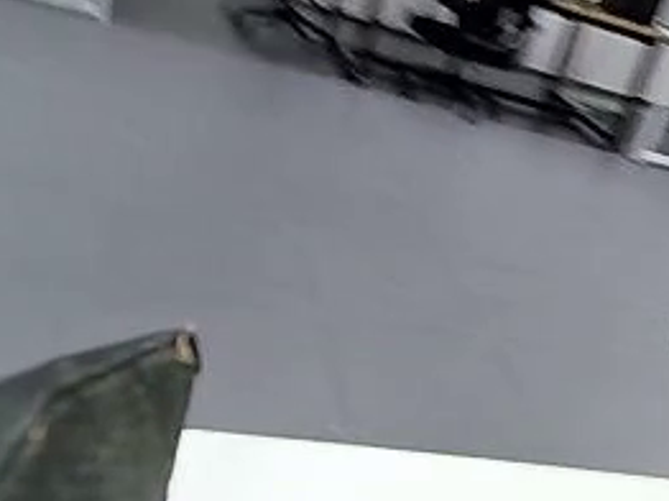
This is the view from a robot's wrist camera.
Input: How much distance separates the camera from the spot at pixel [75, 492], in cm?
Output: 7.3
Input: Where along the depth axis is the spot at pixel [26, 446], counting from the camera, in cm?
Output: 6.6
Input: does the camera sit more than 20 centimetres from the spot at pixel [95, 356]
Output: No.
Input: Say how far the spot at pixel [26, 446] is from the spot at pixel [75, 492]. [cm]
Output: 0.9
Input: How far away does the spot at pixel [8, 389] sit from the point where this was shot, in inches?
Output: 2.9
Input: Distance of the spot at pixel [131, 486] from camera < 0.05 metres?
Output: No.
